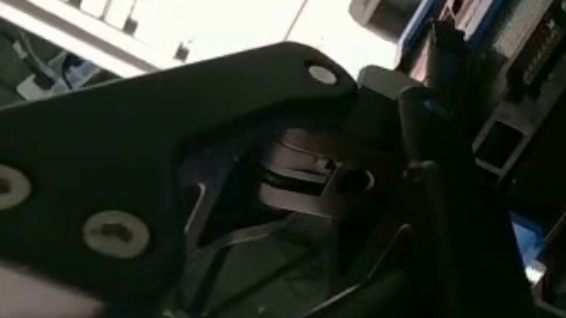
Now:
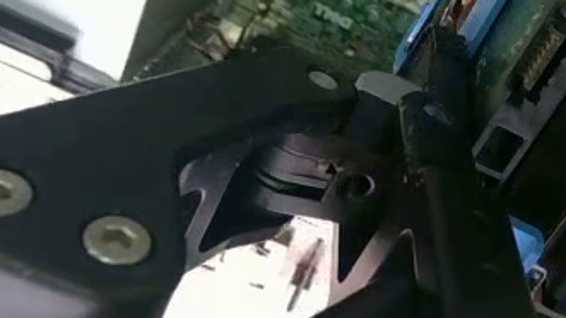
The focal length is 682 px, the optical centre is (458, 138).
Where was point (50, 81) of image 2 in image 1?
out of view
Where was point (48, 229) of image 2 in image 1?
on the gripper
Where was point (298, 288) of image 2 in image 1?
out of view
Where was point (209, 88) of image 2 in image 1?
on the gripper
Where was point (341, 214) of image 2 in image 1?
on the gripper
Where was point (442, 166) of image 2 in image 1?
on the gripper
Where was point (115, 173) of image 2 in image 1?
on the gripper
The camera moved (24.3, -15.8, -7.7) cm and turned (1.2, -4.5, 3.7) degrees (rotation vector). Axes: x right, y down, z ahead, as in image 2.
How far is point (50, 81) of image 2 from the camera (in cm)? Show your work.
In image 1: out of view, so can't triangulate
Depth ≈ 30.7 cm
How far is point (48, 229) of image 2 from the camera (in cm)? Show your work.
In image 1: it moves with the camera, so can't triangulate
Depth ≈ 6.5 cm
